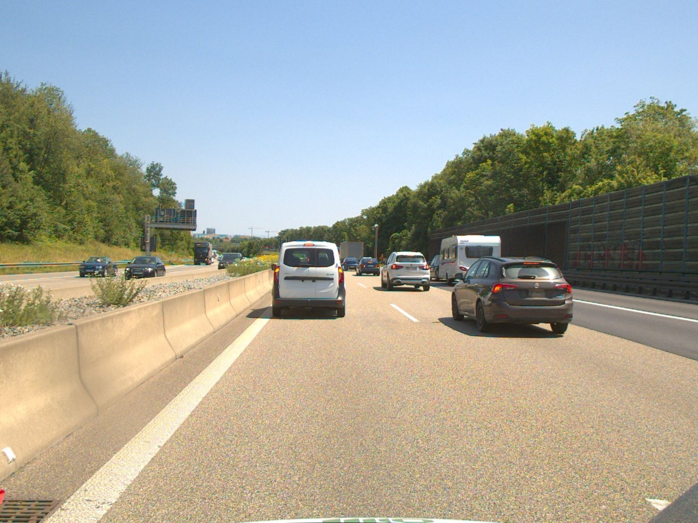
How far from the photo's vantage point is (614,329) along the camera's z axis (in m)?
14.5

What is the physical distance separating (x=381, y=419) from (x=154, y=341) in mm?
4018

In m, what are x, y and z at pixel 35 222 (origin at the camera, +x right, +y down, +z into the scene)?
(-31.40, -3.74, 70.13)

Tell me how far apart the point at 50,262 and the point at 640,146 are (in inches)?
1841

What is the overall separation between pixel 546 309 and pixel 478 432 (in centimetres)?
735

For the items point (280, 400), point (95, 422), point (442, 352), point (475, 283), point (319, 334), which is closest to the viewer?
point (95, 422)

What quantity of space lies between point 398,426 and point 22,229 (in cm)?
7124

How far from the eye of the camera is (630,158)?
4709cm

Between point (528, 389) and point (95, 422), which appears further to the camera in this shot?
point (528, 389)

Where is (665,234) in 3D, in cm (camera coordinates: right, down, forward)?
(1429, -117, 3200)

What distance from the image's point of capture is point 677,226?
30.9 m

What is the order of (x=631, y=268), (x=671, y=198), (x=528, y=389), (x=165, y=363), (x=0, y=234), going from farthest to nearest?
(x=0, y=234)
(x=631, y=268)
(x=671, y=198)
(x=165, y=363)
(x=528, y=389)

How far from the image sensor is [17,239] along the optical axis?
229 ft

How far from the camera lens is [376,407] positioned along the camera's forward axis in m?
6.91

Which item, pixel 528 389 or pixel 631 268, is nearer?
pixel 528 389

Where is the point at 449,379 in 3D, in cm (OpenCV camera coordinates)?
(121, 136, 853)

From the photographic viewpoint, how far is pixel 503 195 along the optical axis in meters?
68.3

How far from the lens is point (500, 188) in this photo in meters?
68.3

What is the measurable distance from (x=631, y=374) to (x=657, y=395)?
4.12ft

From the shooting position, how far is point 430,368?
9.23m

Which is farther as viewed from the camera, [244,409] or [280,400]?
[280,400]

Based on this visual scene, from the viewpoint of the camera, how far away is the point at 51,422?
17.9 feet

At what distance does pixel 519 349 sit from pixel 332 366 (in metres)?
3.52
